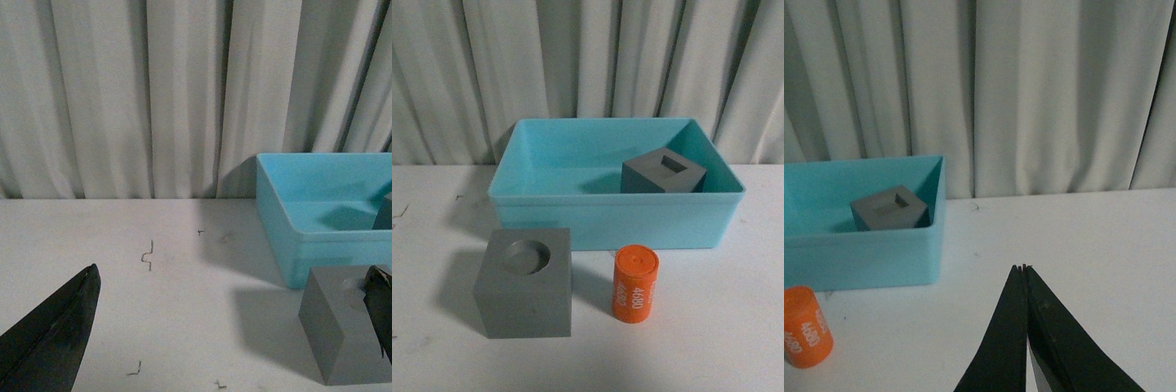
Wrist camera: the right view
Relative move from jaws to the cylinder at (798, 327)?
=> For the jaws to reach the cylinder at (798, 327), they need to travel 19.7 cm to the left, 20.8 cm down and 14.3 cm forward.
